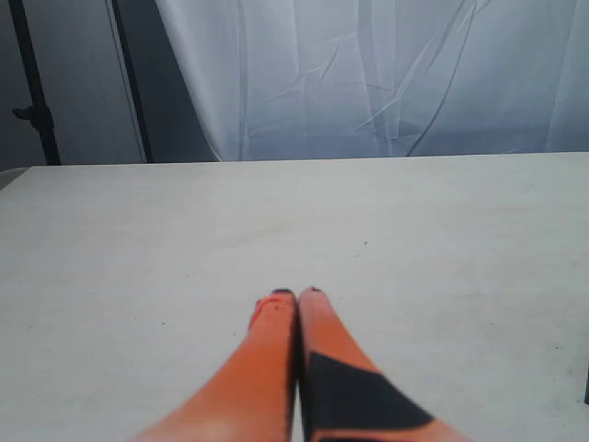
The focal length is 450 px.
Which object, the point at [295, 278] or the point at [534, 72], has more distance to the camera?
Of the point at [295, 278] and the point at [534, 72], the more remote from the camera is the point at [534, 72].
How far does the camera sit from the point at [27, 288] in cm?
The point at [27, 288] sits 43.5 cm from the camera.
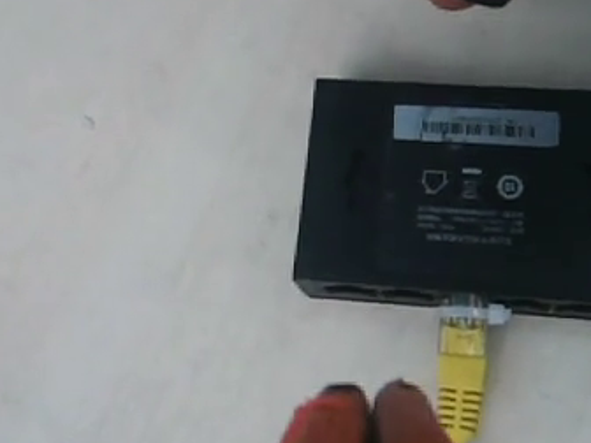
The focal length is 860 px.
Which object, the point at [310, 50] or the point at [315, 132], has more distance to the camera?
Of the point at [310, 50] and the point at [315, 132], the more remote from the camera is the point at [310, 50].
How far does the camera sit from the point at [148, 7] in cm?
The point at [148, 7] sits 25.4 cm from the camera.
